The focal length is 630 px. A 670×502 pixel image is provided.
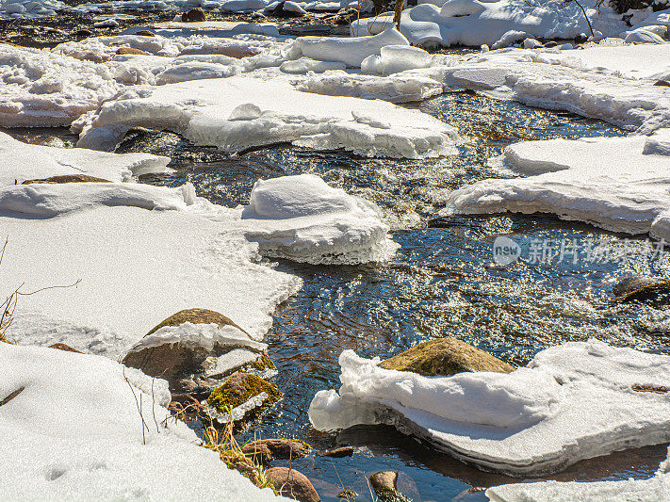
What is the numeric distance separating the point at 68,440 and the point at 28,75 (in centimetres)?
893

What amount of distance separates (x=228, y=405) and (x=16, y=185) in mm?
3305

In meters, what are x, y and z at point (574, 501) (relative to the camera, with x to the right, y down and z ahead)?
(0.87, 0.91, 2.31)

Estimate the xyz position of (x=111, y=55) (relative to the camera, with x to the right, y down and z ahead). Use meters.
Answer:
(-4.14, -3.63, 11.62)

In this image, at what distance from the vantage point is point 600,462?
2637 mm

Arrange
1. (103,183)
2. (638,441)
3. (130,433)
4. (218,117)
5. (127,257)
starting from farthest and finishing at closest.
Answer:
(218,117)
(103,183)
(127,257)
(638,441)
(130,433)

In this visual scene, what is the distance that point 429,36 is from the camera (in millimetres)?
14129

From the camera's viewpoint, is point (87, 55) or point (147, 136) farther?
point (87, 55)

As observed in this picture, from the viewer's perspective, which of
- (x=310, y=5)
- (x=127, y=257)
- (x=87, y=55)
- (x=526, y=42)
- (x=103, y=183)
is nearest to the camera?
(x=127, y=257)

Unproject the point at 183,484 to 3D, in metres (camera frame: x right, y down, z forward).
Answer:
(-0.46, 0.71, 1.92)

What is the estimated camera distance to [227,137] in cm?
711

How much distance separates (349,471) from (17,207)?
139 inches

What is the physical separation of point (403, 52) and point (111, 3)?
1639cm

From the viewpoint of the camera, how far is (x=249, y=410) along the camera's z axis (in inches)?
121

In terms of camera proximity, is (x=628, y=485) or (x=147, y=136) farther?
(x=147, y=136)

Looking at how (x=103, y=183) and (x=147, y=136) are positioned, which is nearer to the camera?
(x=103, y=183)

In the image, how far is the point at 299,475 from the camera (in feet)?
8.23

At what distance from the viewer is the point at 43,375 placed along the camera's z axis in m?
2.54

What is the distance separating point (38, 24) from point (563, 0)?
14.1 meters

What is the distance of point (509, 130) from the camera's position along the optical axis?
25.1ft

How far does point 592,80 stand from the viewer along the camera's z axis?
9.28 metres

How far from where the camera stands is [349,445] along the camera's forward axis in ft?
9.37

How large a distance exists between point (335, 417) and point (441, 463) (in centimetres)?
53
